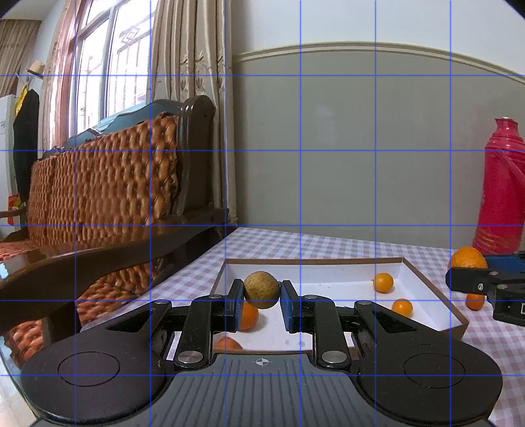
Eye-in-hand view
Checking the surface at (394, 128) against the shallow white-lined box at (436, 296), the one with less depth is the shallow white-lined box at (436, 296).
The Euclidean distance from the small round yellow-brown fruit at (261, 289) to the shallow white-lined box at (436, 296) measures 301 mm.
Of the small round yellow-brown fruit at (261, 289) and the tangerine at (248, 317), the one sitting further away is the tangerine.
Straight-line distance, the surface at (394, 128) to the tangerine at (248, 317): 576 mm.
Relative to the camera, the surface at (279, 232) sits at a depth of 680 mm.
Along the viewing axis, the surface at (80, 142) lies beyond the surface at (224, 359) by 799 mm.
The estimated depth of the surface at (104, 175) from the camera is 711 mm.
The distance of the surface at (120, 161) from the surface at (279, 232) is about 549 mm.
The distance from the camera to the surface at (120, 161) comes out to 670 mm.
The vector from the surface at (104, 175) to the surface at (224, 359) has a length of 872 mm.
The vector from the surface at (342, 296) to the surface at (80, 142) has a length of 1200 mm.
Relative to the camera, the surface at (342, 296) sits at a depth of 367 mm.
